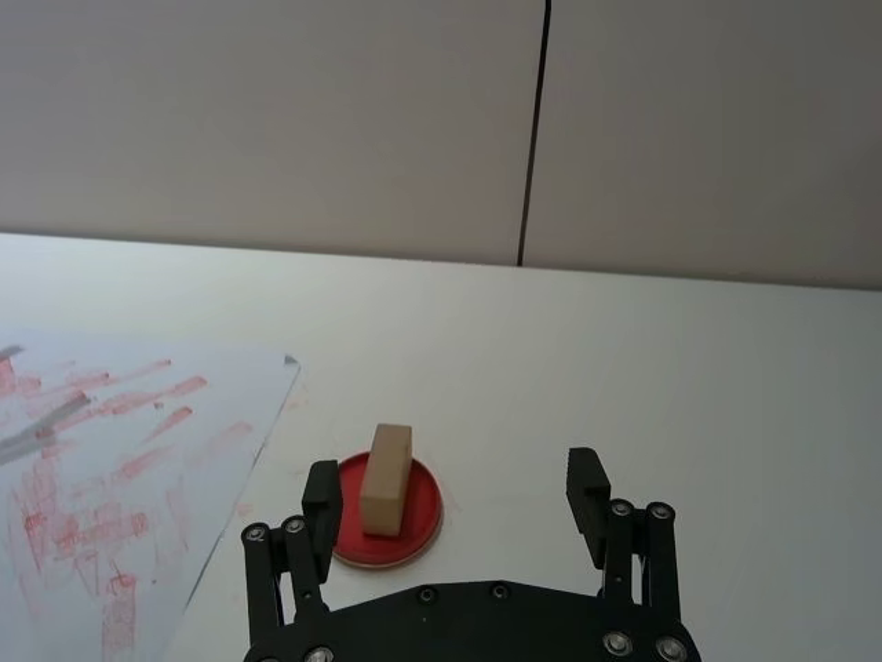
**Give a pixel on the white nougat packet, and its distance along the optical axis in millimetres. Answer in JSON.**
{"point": null, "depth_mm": null}

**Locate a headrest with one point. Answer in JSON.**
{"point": null}

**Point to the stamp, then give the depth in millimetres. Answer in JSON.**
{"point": [387, 477], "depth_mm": 256}

